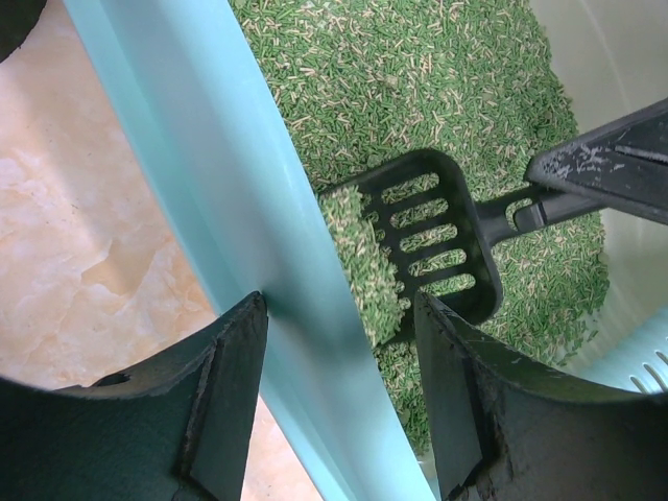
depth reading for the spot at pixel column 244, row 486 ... 265 millimeters.
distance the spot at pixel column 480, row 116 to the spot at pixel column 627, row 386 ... 198 millimeters.
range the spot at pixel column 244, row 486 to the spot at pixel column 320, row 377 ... 181 millimeters.
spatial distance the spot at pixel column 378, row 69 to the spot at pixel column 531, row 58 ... 134 millimeters.
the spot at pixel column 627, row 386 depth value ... 239 millimeters.
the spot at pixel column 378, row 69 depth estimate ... 272 millimeters.
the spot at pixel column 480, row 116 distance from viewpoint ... 292 millimeters.
